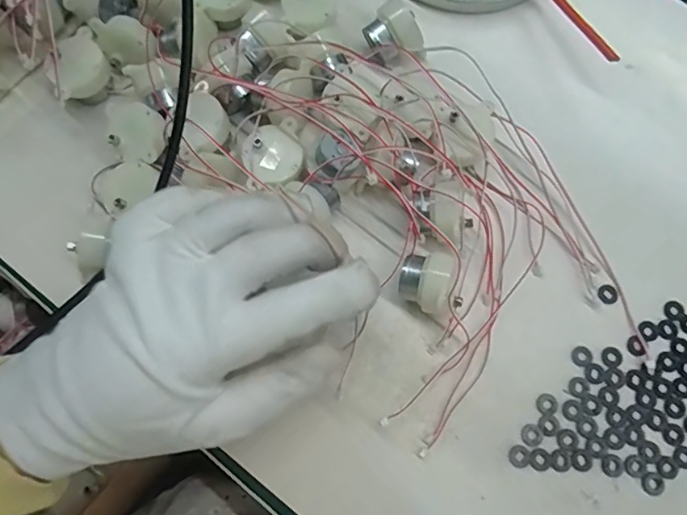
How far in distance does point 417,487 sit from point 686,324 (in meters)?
0.17

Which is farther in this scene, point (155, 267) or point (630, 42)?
point (630, 42)

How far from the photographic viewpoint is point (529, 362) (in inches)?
10.94

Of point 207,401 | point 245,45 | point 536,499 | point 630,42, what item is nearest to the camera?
point 207,401

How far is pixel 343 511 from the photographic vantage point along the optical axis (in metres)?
0.26

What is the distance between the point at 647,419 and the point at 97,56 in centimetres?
35.1

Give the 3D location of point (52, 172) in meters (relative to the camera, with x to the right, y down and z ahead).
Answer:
(-0.168, -0.049, 0.300)

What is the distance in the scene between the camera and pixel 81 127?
30.8cm

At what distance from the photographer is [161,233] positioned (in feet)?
0.75

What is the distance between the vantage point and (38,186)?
300 mm

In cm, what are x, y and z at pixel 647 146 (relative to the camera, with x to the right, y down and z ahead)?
(18.0, -6.6, 31.6)

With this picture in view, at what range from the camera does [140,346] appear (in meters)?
0.21

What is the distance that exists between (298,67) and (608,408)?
0.24 meters

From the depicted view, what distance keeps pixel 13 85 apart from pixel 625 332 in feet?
1.23

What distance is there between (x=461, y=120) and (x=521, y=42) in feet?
0.30

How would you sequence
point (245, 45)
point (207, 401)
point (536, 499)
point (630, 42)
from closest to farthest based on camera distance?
point (207, 401)
point (536, 499)
point (245, 45)
point (630, 42)

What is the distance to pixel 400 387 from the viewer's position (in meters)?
0.27

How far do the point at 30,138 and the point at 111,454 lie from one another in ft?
0.64

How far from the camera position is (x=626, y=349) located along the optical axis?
0.28 metres

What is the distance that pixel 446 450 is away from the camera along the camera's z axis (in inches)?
10.37

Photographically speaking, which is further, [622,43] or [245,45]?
[622,43]

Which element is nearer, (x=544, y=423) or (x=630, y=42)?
(x=544, y=423)

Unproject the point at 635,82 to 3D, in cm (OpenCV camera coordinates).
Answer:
(17.7, -10.6, 32.4)
